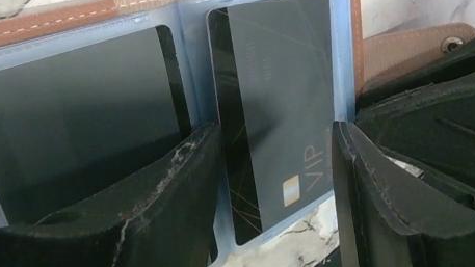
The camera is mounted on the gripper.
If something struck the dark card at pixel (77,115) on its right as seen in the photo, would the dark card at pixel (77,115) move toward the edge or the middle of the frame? The edge.
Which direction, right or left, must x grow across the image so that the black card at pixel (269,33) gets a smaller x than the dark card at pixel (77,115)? Left.
